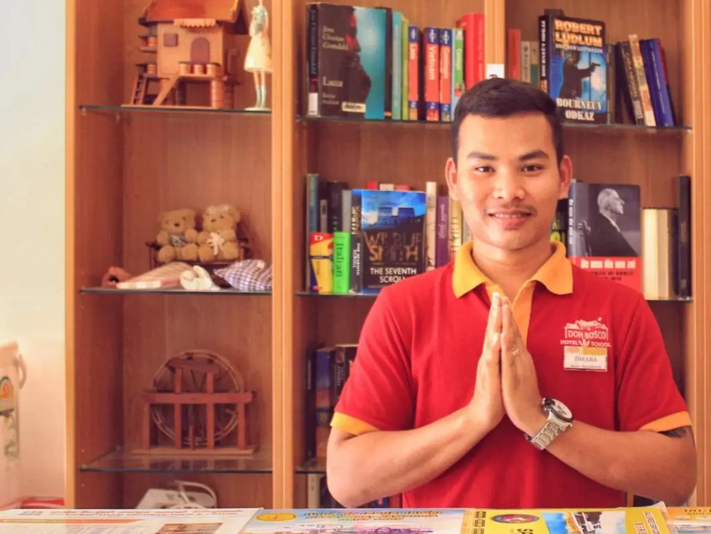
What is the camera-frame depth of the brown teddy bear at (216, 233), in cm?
256.1
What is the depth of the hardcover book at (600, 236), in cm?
247.7
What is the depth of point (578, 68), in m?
2.512
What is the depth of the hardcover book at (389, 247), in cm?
245.1
